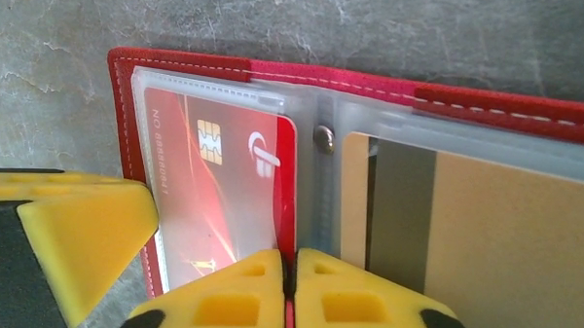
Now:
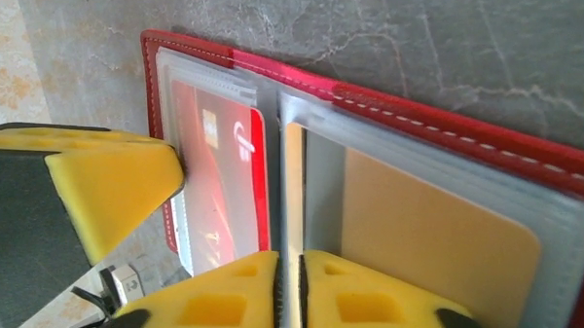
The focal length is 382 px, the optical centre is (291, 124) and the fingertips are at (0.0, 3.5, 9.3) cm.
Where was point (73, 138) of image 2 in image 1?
[29, 183]
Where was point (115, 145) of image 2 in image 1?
[86, 188]
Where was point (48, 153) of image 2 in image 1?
[16, 202]
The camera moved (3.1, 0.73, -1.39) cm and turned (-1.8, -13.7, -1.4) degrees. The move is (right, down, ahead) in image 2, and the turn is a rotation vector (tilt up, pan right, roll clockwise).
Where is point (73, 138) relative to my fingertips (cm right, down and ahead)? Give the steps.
In image 1: (29, 183)
Lens distortion: small
Corrected for the turn = (29, 183) rotated by (1.8, 13.7, 1.4) degrees = (146, 160)
Shift in x = 146 - 73 = 73 px
Pixels from centre = 146 - 291 = -145 px
Depth = (focal length * move right - pixels from centre * move ahead) / shift = (382 * 3.1 - (-145) * (-1.39)) / 73 = (1184.2 - 201.55) / 73 = 982.65 / 73 = 13.5 cm
Right of the camera = (x - centre x) * depth / focal length = (73 - 291) * 13.5 / 382 = -7.7 cm
Down from the camera = (y - centre y) * depth / focal length = (138 - 124) * 13.5 / 382 = 0.5 cm
From the fingertips = (right, down, depth) - fingertips = (-7.7, 0.5, 13.5) - (0.0, 3.5, 9.3) = (-7.7, -3.0, 4.2) cm
Between the fingers? no
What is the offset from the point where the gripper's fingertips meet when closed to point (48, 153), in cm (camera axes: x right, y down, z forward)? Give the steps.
In image 1: (16, 202)
Lens distortion: small
Corrected for the turn = (16, 202) rotated by (1.8, 13.7, 1.4) degrees = (136, 176)
Shift in x = 136 - 48 = 88 px
Pixels from centre = 136 - 291 = -155 px
Depth = (focal length * move right - pixels from centre * move ahead) / shift = (382 * 3.1 - (-155) * (-1.39)) / 88 = (1184.2 - 215.45) / 88 = 968.75 / 88 = 11.0 cm
Right of the camera = (x - centre x) * depth / focal length = (48 - 291) * 11.0 / 382 = -7.0 cm
Down from the camera = (y - centre y) * depth / focal length = (153 - 124) * 11.0 / 382 = 0.8 cm
From the fingertips = (right, down, depth) - fingertips = (-7.0, 0.8, 11.0) - (0.0, 3.5, 9.3) = (-7.0, -2.7, 1.7) cm
Between the fingers? no
